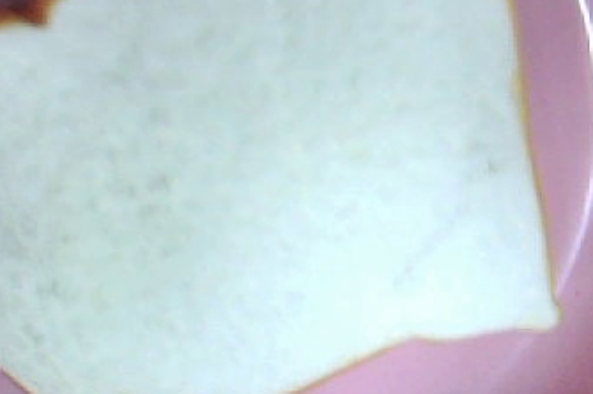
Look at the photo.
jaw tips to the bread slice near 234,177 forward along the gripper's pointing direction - 7.0 centimetres
